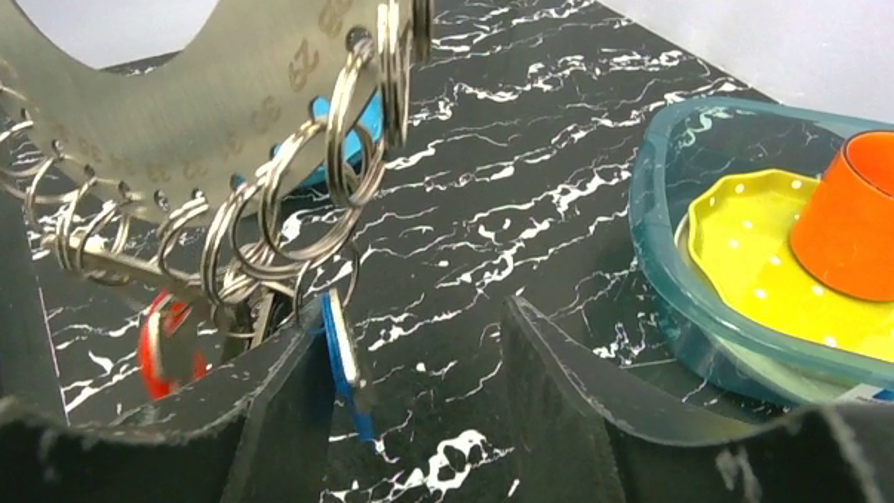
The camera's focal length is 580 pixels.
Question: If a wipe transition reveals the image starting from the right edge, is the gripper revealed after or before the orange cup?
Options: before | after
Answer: after

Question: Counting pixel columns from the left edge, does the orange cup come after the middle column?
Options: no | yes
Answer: yes

